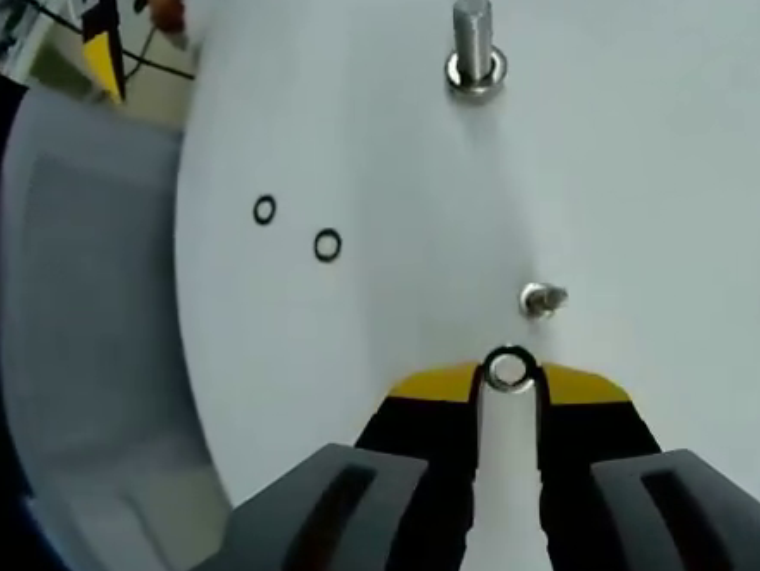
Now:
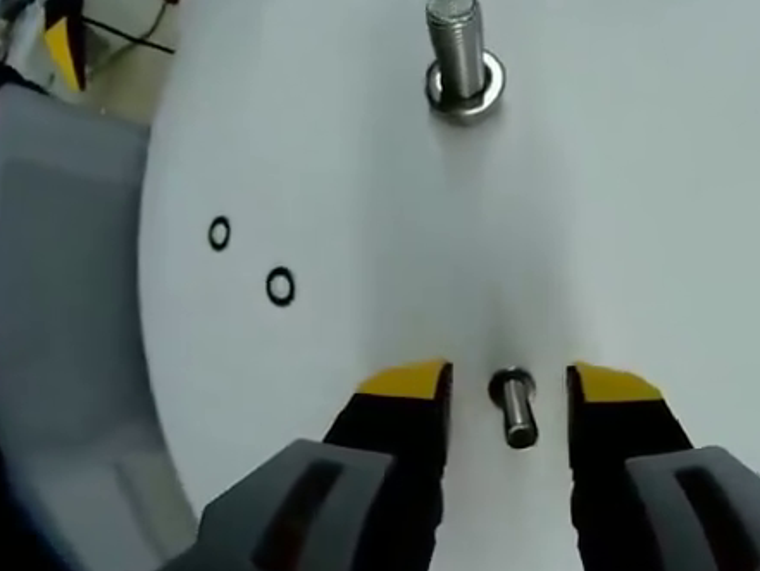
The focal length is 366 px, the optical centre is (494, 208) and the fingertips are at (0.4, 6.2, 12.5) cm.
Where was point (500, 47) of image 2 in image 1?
[498, 44]
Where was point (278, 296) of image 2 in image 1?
[325, 254]
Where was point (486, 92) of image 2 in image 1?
[493, 75]
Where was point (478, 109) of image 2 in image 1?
[488, 88]
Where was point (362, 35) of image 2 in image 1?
[382, 38]
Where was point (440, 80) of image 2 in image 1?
[456, 66]
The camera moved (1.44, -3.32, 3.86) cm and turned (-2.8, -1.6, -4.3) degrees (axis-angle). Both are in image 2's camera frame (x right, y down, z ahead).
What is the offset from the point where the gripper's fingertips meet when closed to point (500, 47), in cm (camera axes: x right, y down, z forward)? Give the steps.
Match in image 1: (498, 44)
Lens distortion: too large to triangulate
Depth ≈ 18.0 cm
Right of the camera ≈ 0.3 cm
Down from the camera ≈ -8.5 cm
From the fingertips = (right, down, depth) − fingertips = (0.3, -8.5, 18.0) − (0.4, 6.2, 12.5) = (-0.1, -14.7, 5.5) cm
Would closing now pinch that exact spot? no
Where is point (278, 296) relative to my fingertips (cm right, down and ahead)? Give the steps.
Match in image 1: (325, 254)
Lens distortion: too large to triangulate
Depth ≈ 15.2 cm
Right of the camera ≈ -10.5 cm
Down from the camera ≈ 4.3 cm
From the fingertips = (right, down, depth) − fingertips = (-10.5, 4.3, 15.2) − (0.4, 6.2, 12.5) = (-10.9, -1.9, 2.7) cm
Would closing now pinch that exact spot? no
